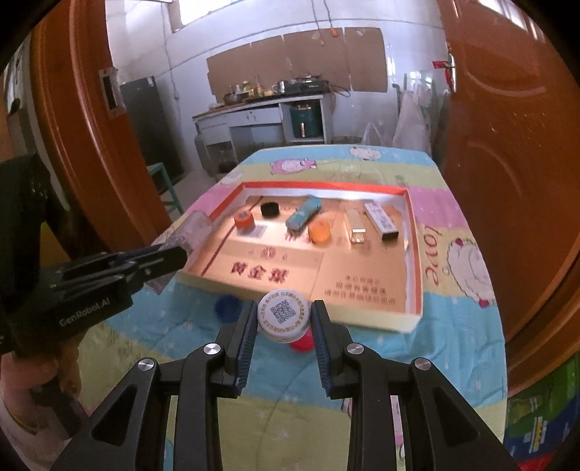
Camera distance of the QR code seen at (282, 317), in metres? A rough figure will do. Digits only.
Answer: 0.12
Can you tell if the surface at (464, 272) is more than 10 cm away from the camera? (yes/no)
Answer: Yes.
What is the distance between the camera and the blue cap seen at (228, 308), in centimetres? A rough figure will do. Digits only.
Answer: 23
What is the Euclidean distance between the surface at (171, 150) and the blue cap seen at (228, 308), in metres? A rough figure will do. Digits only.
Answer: 2.93
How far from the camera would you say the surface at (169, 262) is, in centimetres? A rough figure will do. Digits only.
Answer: 15
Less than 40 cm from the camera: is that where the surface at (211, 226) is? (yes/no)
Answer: Yes.
